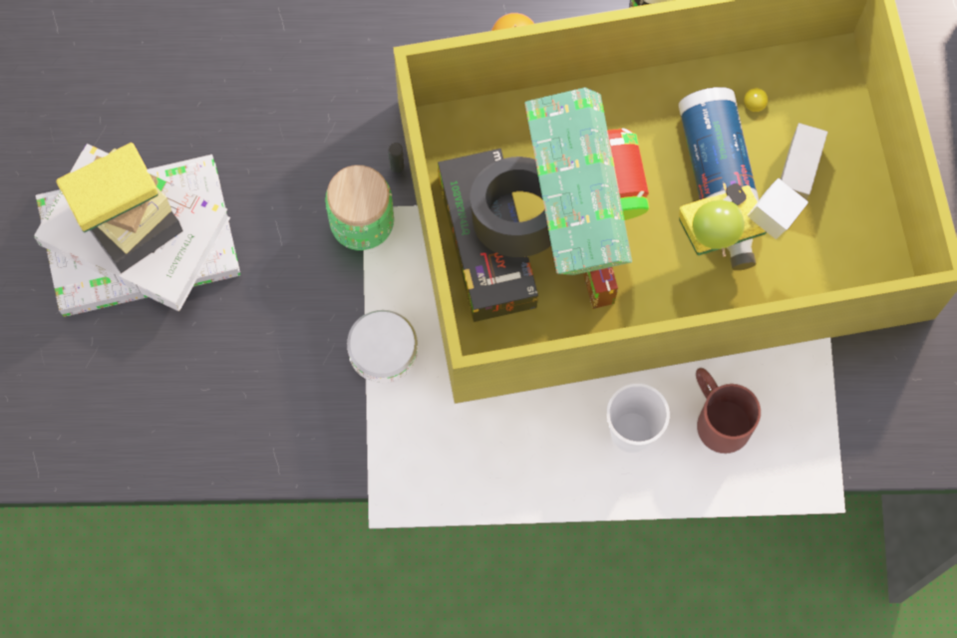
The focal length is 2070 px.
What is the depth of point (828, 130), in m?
2.609
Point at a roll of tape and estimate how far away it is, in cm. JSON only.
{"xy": [500, 229], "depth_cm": 243.7}
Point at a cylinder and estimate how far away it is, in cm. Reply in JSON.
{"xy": [396, 158], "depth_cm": 254.3}
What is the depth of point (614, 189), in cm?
240.1
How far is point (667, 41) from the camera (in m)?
2.560
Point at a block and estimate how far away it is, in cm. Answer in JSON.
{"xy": [777, 208], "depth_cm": 242.4}
